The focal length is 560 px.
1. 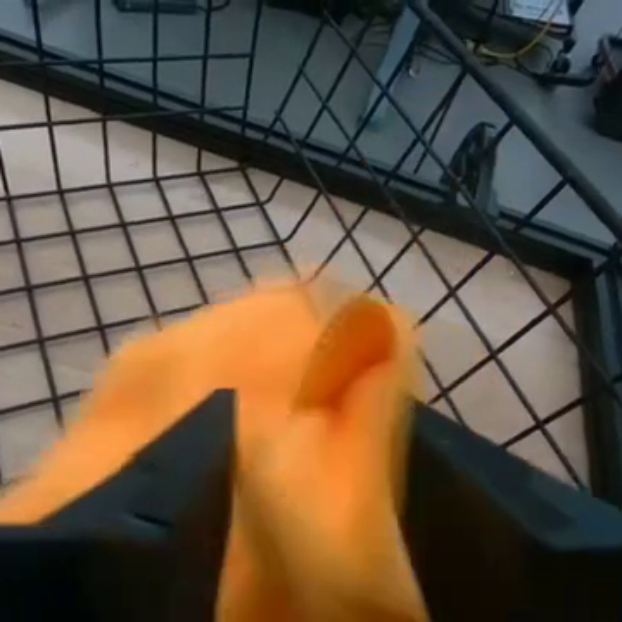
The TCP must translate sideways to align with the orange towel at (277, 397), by 0.8 cm left.
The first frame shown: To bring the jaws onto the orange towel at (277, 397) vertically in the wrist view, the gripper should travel 0.4 cm up.
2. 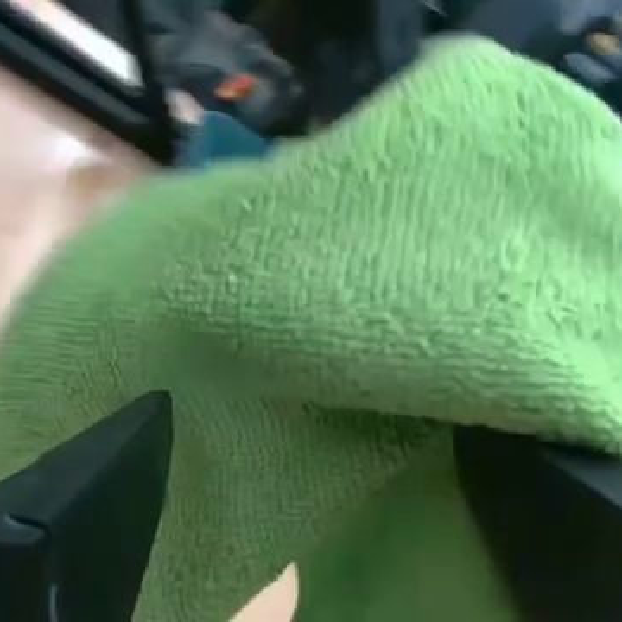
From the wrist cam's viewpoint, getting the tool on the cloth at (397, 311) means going up.
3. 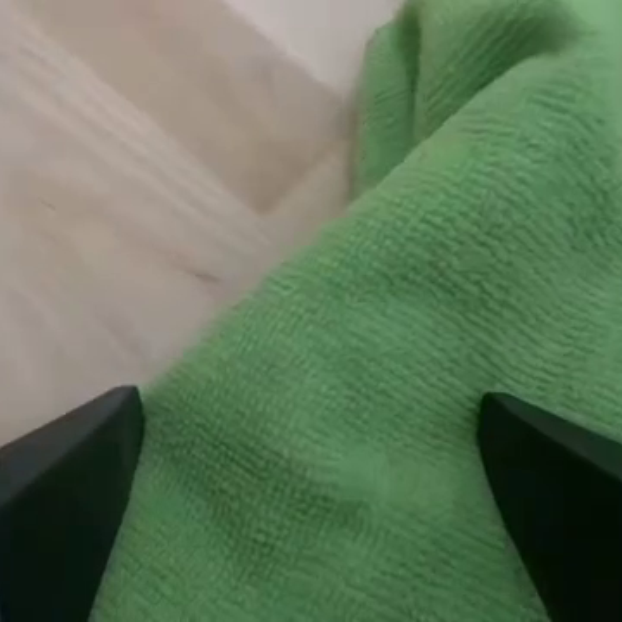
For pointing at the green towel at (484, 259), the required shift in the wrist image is up.
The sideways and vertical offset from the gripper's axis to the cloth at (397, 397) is 1.5 cm right and 0.4 cm up.
